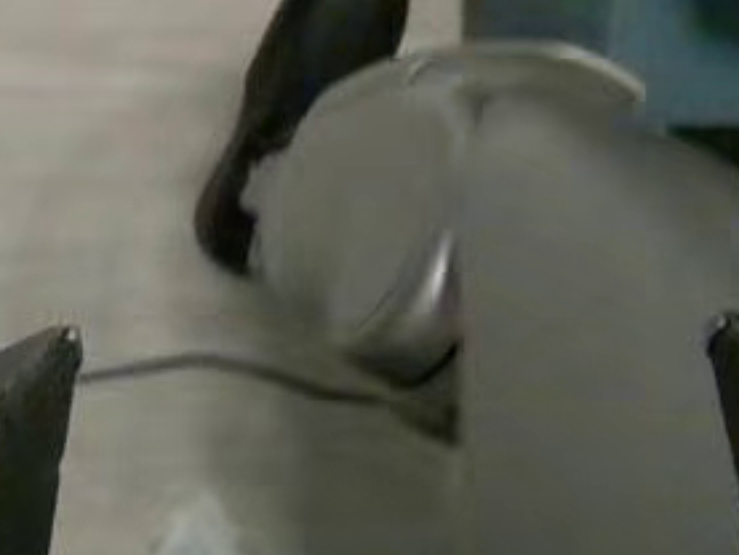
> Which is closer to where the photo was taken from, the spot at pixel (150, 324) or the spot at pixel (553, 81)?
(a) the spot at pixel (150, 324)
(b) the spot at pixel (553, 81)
b
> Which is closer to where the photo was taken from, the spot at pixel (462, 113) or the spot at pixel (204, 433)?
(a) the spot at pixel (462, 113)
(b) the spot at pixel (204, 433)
a
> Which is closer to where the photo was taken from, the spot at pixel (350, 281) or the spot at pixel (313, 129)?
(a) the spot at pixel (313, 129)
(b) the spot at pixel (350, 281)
b
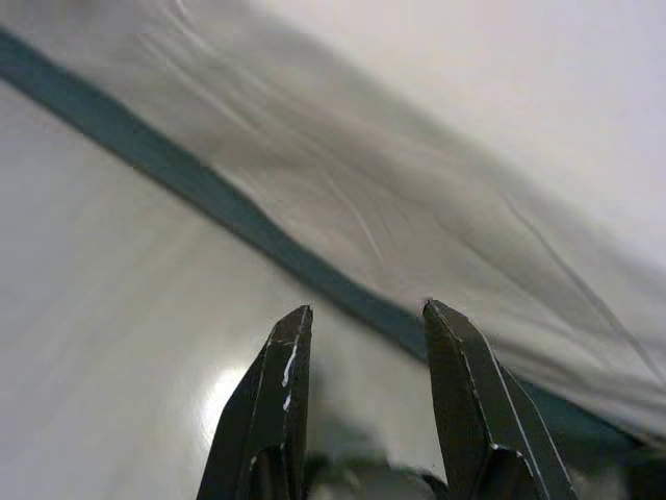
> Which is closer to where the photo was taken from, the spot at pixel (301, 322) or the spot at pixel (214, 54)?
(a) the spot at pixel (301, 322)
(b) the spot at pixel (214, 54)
a
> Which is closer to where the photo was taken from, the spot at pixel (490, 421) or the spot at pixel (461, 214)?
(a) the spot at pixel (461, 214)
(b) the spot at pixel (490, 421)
b
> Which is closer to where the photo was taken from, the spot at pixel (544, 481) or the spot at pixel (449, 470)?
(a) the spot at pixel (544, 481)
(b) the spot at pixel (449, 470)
a
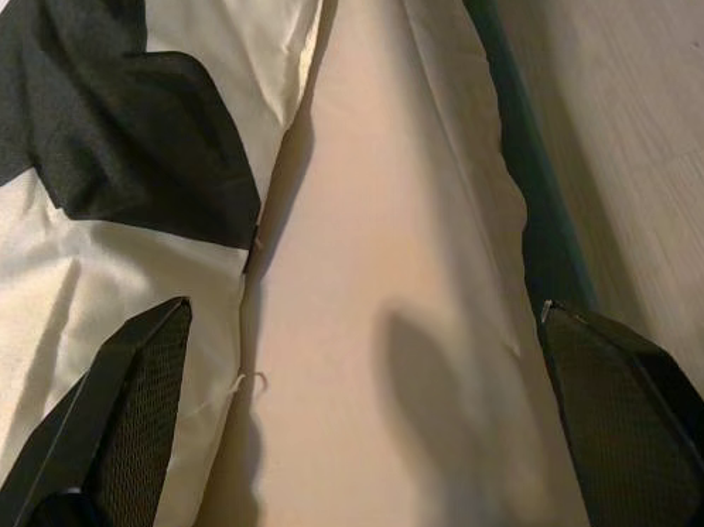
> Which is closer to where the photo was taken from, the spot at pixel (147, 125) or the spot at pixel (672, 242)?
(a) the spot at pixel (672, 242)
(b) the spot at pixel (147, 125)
b
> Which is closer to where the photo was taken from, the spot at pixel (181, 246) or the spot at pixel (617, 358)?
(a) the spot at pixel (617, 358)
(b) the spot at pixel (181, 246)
a
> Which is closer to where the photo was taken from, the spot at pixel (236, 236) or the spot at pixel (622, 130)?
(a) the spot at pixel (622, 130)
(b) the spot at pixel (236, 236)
b
